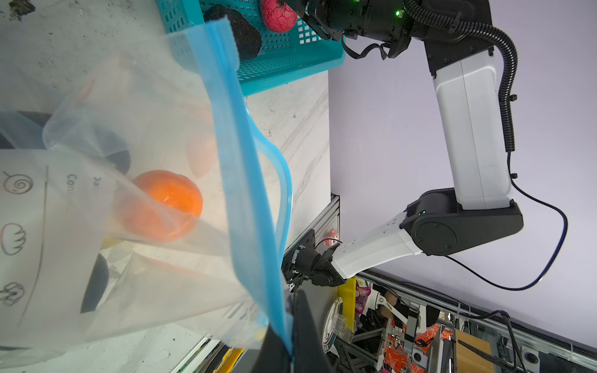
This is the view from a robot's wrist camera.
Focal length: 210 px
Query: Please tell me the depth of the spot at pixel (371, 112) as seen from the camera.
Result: 25.7in
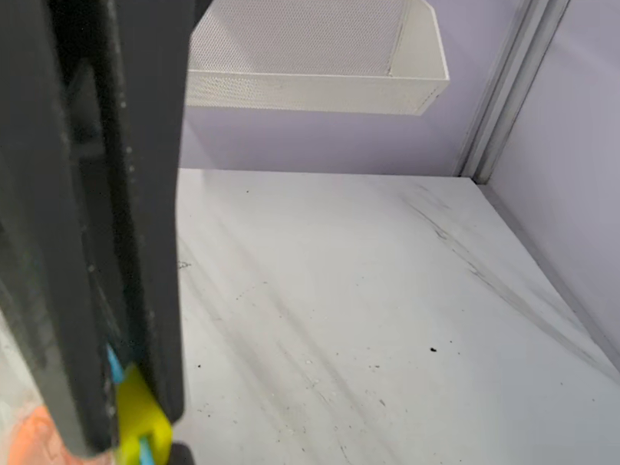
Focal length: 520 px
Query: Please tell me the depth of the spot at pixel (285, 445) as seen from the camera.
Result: 17.6in
